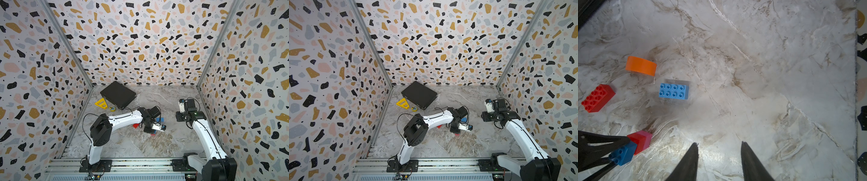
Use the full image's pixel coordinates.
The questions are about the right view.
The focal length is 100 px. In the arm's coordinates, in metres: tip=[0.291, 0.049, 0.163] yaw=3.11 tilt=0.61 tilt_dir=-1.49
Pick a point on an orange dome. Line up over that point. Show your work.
Orange dome: pixel (640, 66)
Where the gripper would land: (725, 122)
Gap right in the image ≈ -0.200 m
Gap up in the image ≈ 0.120 m
Image right, in the arm's axes = (cos(yaw), sin(yaw)) = (cos(3.11), sin(3.11)) = (-1.000, 0.032)
Image up, in the arm's axes = (-sin(yaw), cos(yaw)) = (-0.032, -1.000)
Move = gap right × image right + gap up × image up = -0.200 × (-1.000, 0.032) + 0.120 × (-0.032, -1.000) = (0.196, -0.126) m
New position = tip + move = (0.291, 0.049) + (0.196, -0.126) = (0.487, -0.077) m
Length of the move = √(0.196² + (-0.126)²) = 0.233 m
Already lined up (within 0.02 m)? 0.233 ≥ 0.02, so no
